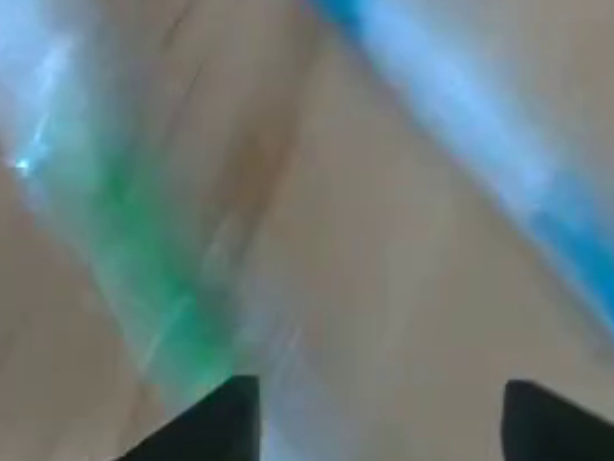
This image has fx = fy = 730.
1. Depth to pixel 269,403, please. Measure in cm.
13.6 centimeters
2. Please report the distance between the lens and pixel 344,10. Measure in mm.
132 millimeters
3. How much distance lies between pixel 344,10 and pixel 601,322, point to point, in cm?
8.5 centimeters
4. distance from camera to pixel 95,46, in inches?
4.7 inches
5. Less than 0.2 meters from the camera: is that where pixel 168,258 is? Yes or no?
yes
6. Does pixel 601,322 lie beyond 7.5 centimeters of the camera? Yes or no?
yes
